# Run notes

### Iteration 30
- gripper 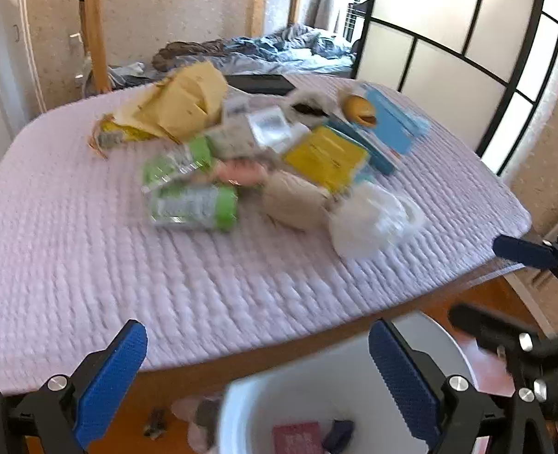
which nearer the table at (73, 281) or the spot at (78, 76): the table at (73, 281)
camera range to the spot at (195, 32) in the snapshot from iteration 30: 208 centimeters

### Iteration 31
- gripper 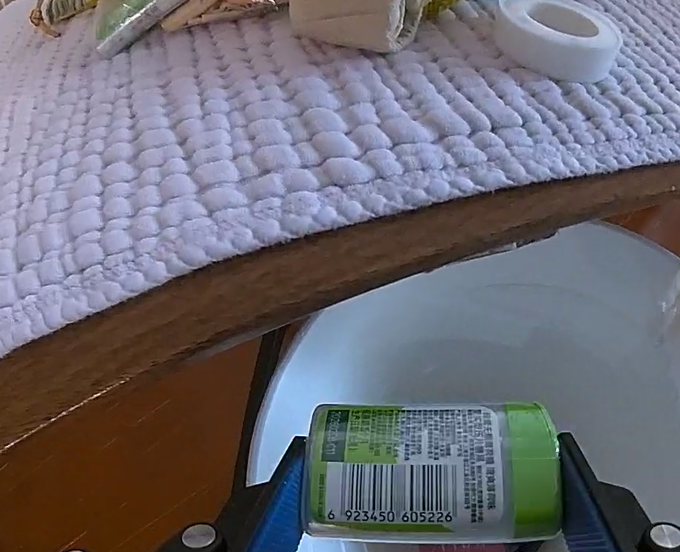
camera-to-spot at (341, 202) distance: 12 centimeters
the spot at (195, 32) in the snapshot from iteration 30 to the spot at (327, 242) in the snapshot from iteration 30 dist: 271 centimeters
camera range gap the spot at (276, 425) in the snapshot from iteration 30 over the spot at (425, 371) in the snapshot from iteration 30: 31 centimeters
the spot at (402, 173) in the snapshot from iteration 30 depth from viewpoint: 30 centimeters
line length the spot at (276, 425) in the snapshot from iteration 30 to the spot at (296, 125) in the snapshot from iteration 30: 44 centimeters
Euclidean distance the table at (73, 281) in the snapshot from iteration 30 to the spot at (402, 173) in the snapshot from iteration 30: 33 centimeters
